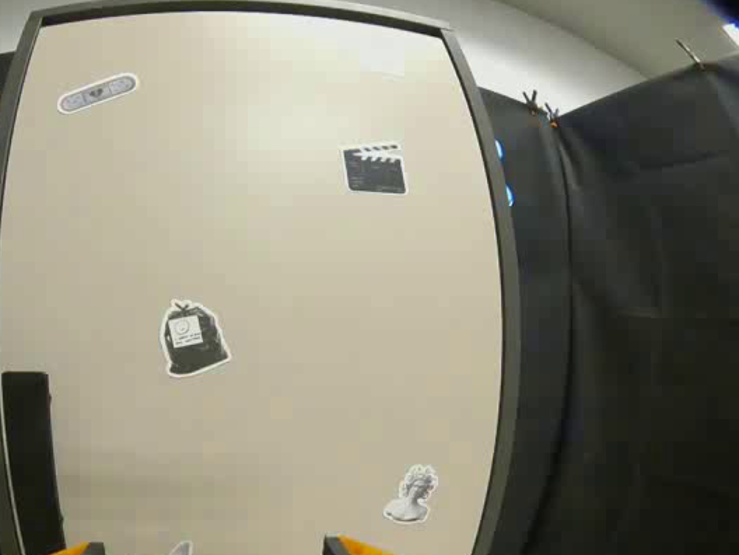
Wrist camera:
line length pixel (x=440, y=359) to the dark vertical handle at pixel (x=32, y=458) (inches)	10.9
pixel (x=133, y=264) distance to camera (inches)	10.2
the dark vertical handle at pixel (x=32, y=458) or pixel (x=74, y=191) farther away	pixel (x=74, y=191)
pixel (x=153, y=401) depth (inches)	9.7
